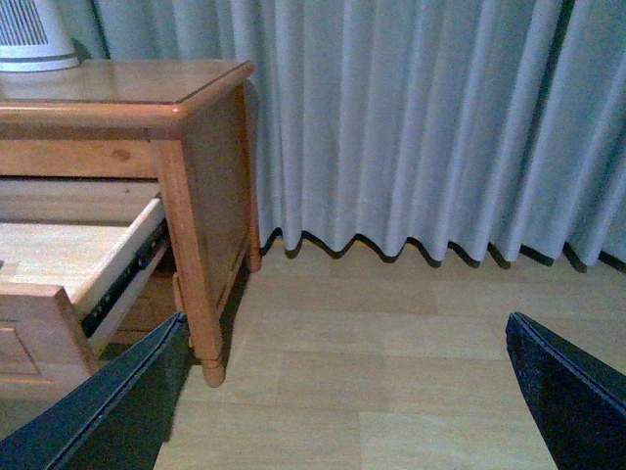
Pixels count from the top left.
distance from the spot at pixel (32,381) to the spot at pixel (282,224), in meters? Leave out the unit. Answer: 0.733
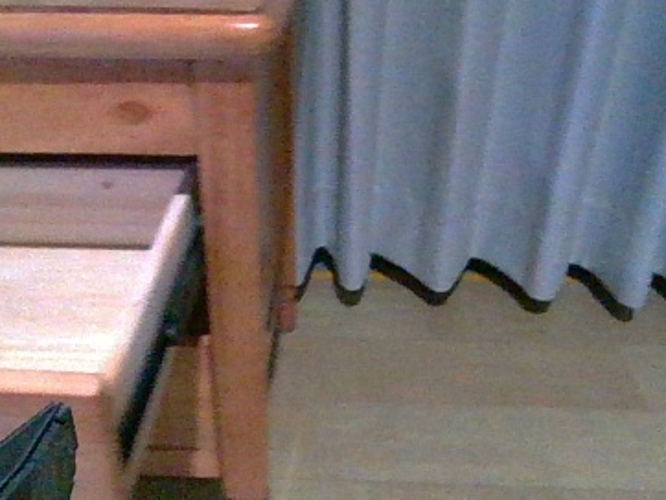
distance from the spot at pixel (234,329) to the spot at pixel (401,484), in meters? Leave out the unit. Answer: 0.347
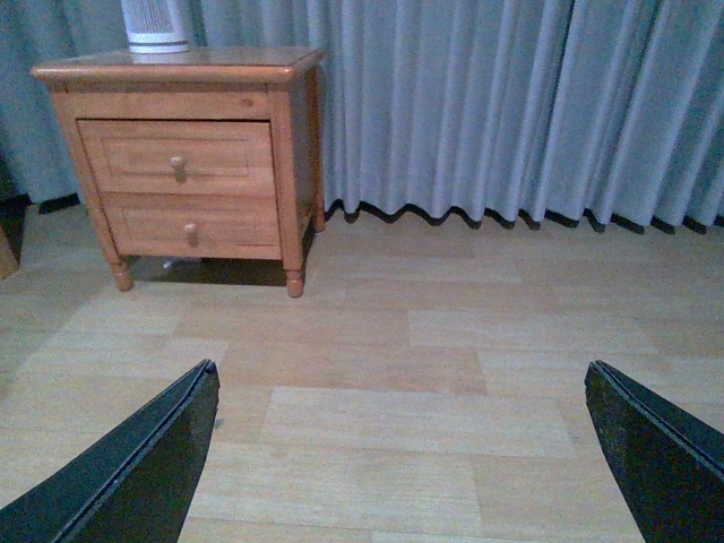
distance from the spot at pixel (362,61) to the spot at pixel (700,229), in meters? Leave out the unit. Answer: 1.132
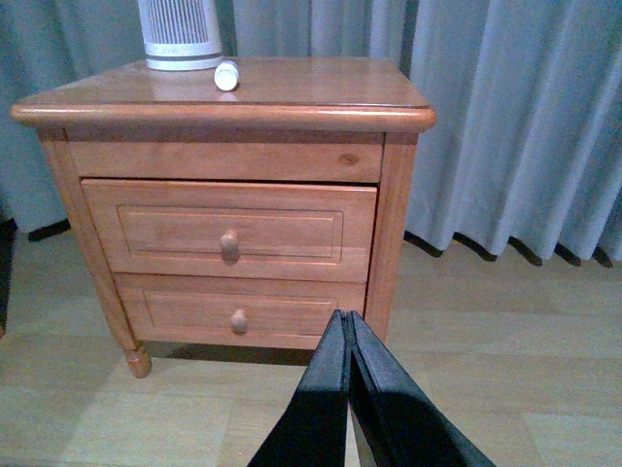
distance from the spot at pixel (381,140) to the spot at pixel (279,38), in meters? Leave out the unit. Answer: 0.522
